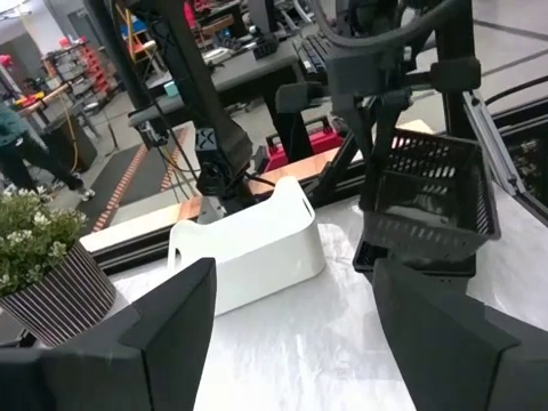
Input: Depth estimate for the point at (94, 220), please. Round it. Answer in a sentence.
Output: Its depth is about 284 cm.
Input: Depth estimate for the point at (140, 90), please. Round it. Answer in a sentence.
Output: Its depth is about 95 cm.
Input: Depth estimate for the point at (314, 272), please. Round it. Answer in a sentence.
Output: Its depth is about 47 cm.
Input: Depth estimate for the point at (155, 301), please. Round it. Answer in a sentence.
Output: Its depth is about 7 cm.
Input: Depth estimate for the point at (263, 312), please. Round it. Answer in a sentence.
Output: Its depth is about 46 cm.
Input: Depth estimate for the point at (254, 223), please. Round it. Answer in a sentence.
Output: Its depth is about 57 cm.
Input: So how far away from us is the point at (227, 172) in this picture? Round it. Answer in a sentence.
Output: It's roughly 55 cm from the lens.
